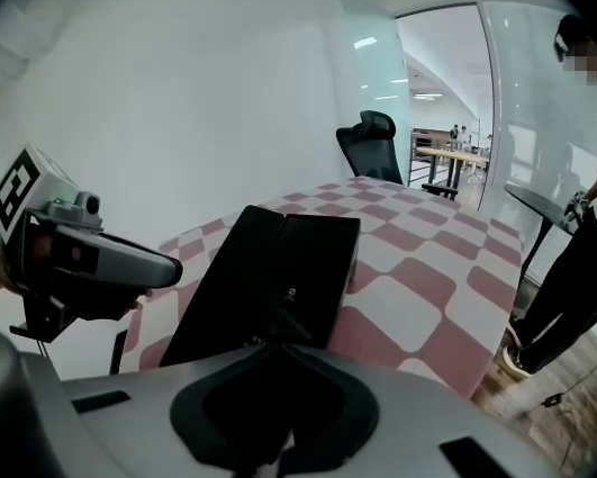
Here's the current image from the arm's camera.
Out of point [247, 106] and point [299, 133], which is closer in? point [247, 106]
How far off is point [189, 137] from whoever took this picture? 730 millimeters
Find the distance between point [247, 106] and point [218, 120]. 192 millimeters
